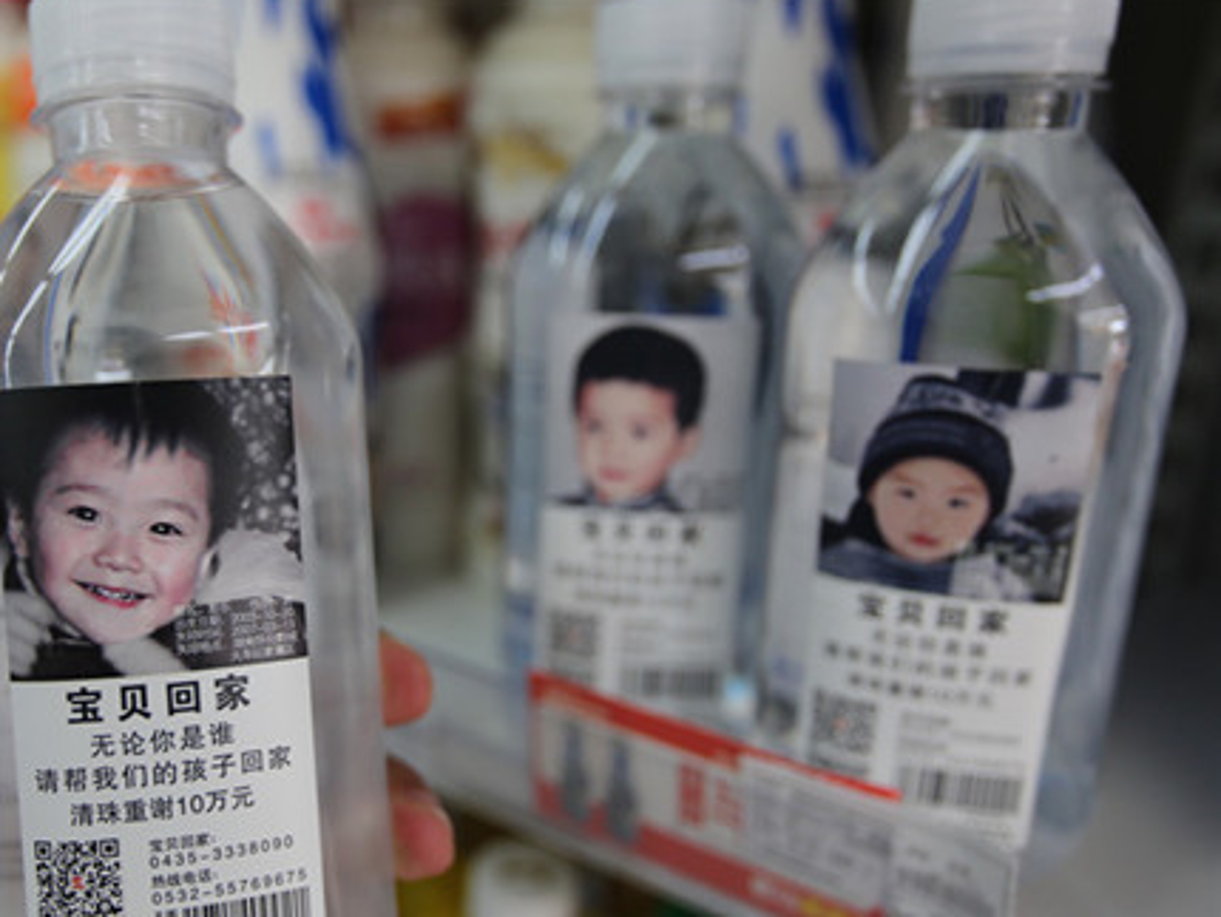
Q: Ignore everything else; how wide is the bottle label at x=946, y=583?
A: Around 1.9 inches across.
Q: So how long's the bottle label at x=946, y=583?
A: I'd say 3.2 inches.
